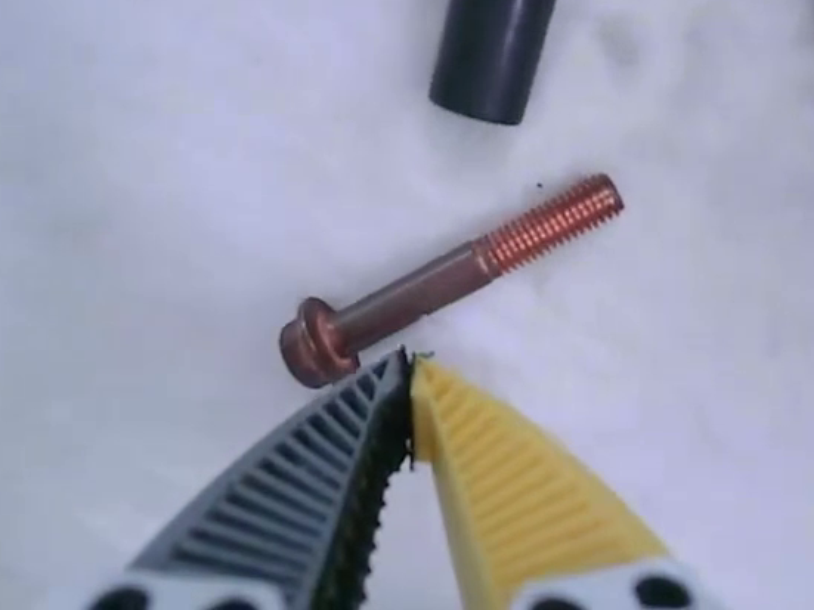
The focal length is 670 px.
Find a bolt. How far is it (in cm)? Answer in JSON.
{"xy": [451, 272], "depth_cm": 13.6}
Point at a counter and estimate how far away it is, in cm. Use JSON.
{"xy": [157, 79], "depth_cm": 13.1}
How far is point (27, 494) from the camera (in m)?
0.167
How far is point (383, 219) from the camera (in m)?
0.138
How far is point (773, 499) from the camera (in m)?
0.154
